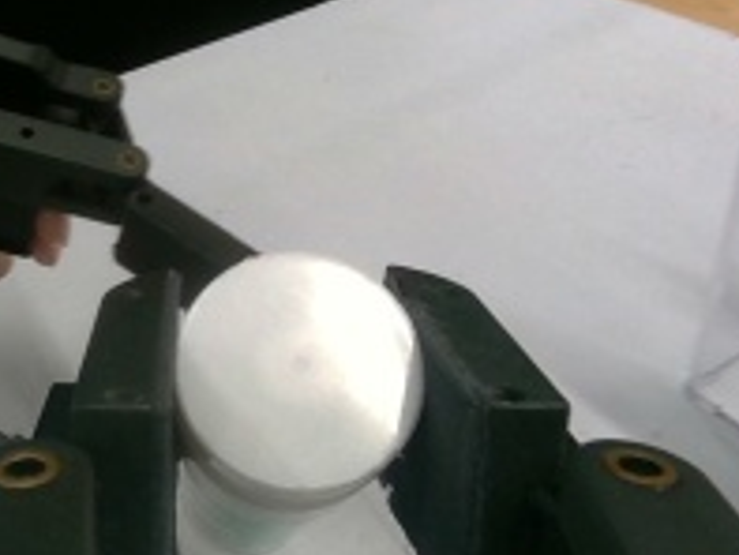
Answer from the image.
Question: For this image, is the camera closer to the point at x=140, y=399 or not, when compared with the point at x=538, y=58? (yes/no)
Answer: yes

Question: How far from the camera would you say the point at x=527, y=174 is?
Answer: 14 in

Question: What's the as-the-crow-flies distance from the point at x=538, y=58 to the point at x=594, y=264?
Answer: 7 in

Question: Please tell me the depth of the point at x=211, y=159 as seen from the camera.
Answer: 15 in

Question: Estimate the camera's range to the point at x=594, y=264.
Answer: 12 in

Question: Compute the norm of the vector from the point at x=380, y=13 to the point at x=527, y=174.
Answer: 8 in

